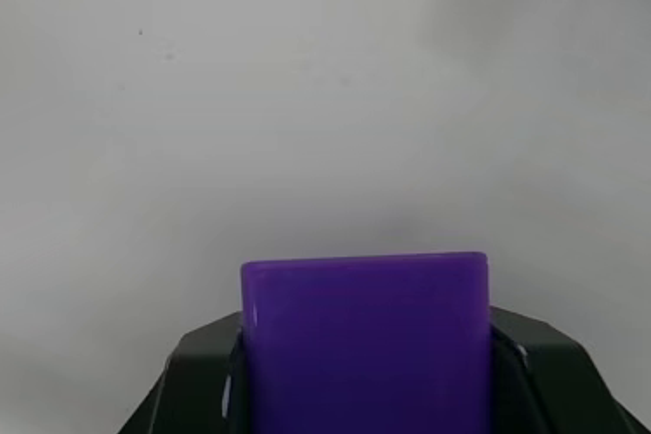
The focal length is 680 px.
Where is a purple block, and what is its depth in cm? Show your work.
Pixel: (367, 349)
Edges: (249, 386), (489, 376)
Span in pixels = √((489 − 249)² + (386 − 376)²) = 240 px
Physical span ≈ 2.8 cm
Distance = focal length × physical span ÷ span in pixels = 680 × 2.8 ÷ 240 = 7.9 cm
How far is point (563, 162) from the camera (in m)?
0.109
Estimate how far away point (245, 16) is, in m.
0.110
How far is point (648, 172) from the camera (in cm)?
10.8
